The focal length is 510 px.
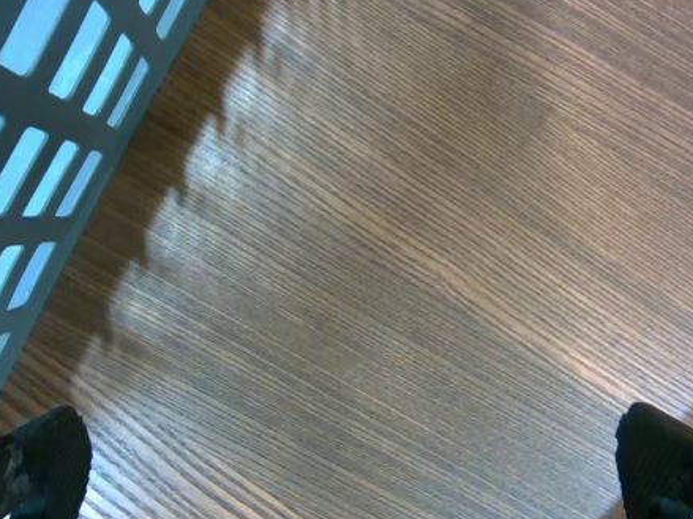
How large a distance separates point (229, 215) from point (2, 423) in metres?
0.140

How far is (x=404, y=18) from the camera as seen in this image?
23.5 cm

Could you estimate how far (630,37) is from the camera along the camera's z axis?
23.7 cm

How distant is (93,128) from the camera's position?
0.194 m

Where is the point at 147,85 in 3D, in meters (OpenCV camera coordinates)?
(-0.086, -0.075, 0.222)

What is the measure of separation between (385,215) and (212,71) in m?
0.103

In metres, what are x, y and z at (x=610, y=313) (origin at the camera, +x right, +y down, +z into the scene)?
(0.124, 0.025, 0.238)

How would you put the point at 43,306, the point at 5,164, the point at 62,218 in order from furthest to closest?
the point at 43,306, the point at 62,218, the point at 5,164

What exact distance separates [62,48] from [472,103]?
0.546ft

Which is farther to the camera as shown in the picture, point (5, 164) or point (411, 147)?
point (411, 147)

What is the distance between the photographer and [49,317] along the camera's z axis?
23.4cm

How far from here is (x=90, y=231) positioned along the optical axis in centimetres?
23.3

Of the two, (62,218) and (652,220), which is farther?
(652,220)

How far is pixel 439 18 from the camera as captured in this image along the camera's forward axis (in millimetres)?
235

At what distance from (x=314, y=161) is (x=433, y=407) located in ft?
0.413

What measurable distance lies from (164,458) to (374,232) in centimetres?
14.1

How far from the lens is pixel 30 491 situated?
78 millimetres

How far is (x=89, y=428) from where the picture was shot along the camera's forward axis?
23.5 centimetres

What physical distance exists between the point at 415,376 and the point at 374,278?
0.049m

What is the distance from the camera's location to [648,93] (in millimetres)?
237

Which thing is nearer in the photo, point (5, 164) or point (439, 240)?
point (5, 164)

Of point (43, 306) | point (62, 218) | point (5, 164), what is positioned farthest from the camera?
point (43, 306)

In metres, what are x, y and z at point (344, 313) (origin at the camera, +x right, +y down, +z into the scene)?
(-0.001, 0.025, 0.236)
